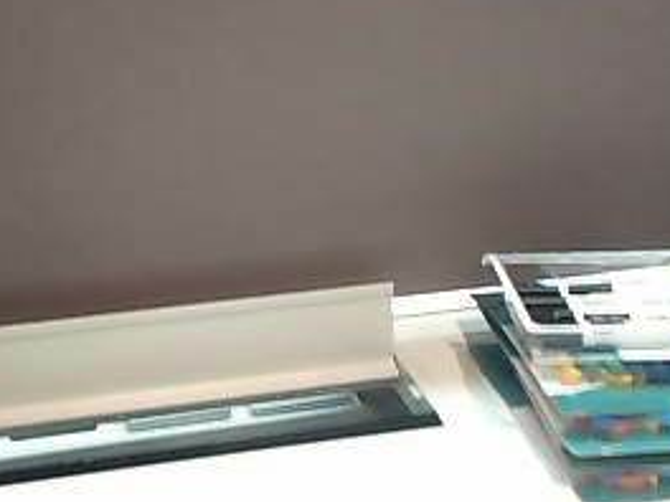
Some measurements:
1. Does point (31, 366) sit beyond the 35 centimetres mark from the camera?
Yes
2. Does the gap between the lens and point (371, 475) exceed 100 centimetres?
No
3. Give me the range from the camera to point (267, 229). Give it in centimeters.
Roughly 78.0 centimetres
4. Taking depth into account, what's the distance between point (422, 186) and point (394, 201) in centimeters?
Roughly 2.2 centimetres
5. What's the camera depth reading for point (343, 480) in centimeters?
Roughly 68.0 centimetres
